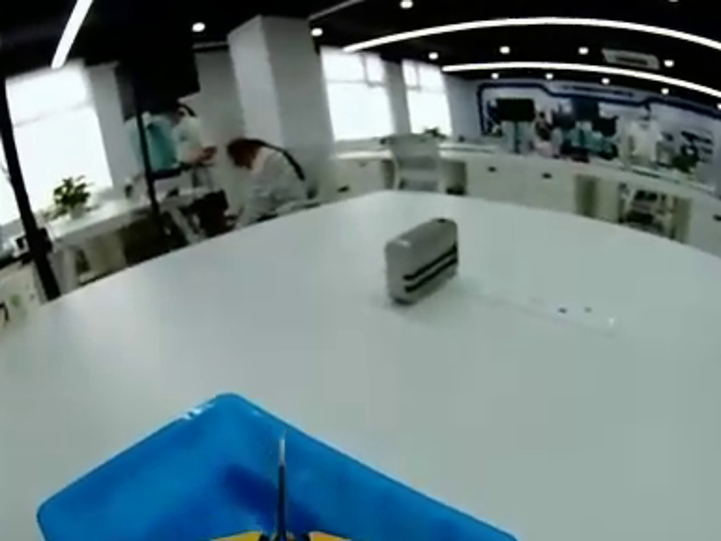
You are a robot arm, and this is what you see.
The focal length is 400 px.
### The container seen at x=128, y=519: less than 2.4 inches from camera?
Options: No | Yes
No

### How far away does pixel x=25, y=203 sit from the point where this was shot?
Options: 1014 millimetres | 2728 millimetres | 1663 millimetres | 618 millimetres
618 millimetres

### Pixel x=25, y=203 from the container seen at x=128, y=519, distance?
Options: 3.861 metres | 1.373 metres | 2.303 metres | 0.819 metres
0.819 metres

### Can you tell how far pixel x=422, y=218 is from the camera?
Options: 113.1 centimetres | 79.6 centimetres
79.6 centimetres

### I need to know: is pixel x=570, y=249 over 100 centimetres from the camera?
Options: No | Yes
No

